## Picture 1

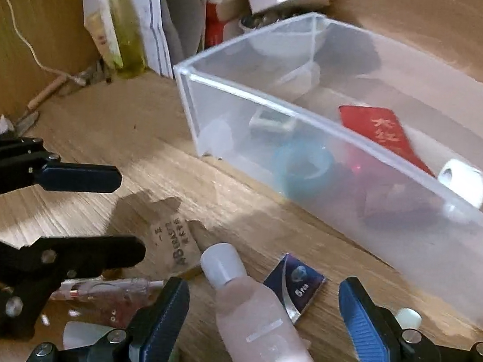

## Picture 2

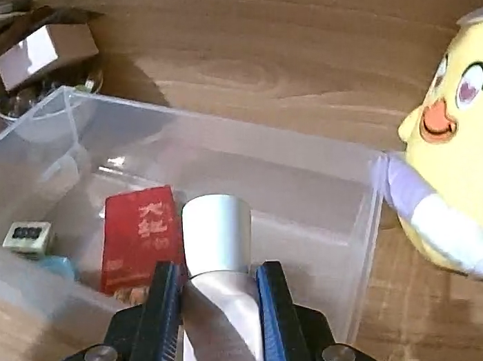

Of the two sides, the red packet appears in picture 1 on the right.
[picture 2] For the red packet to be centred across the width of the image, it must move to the right.
